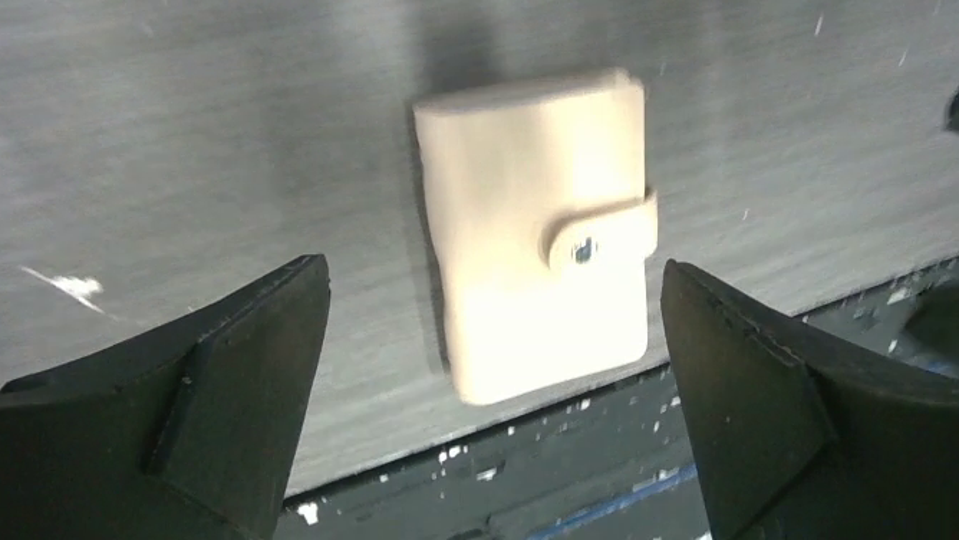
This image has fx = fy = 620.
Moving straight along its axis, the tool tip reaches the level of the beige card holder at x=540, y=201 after 0.045 meters.
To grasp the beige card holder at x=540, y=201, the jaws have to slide right.
